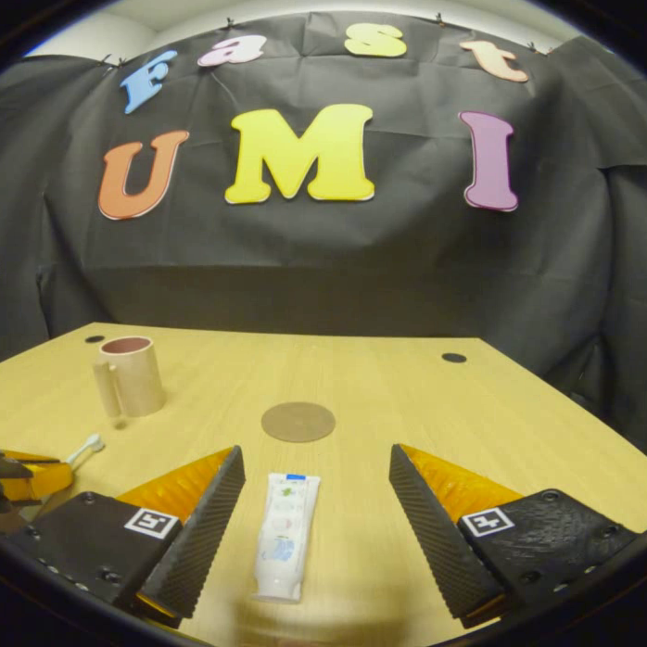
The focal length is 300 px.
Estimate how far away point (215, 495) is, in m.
0.093
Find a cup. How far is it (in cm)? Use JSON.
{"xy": [131, 375], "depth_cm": 30.0}
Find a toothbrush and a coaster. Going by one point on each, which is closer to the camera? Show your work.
Toothbrush: pixel (91, 444), depth ≈ 22.8 cm
Coaster: pixel (298, 422), depth ≈ 33.6 cm
Comparison: 22.8 < 33.6
Answer: toothbrush
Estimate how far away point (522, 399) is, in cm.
36.3
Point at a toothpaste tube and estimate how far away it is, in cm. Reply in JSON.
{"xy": [285, 536], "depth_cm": 15.9}
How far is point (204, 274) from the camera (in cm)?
67.6
